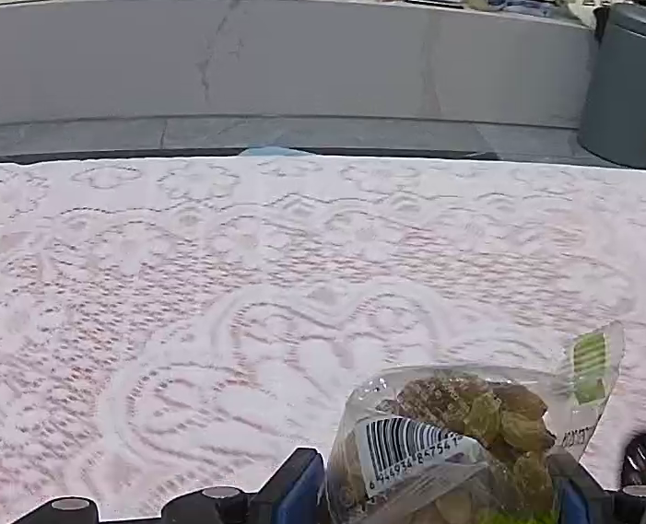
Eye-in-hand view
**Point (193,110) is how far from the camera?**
169.3 cm

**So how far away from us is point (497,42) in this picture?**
168.8 cm

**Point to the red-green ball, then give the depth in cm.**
no red-green ball visible

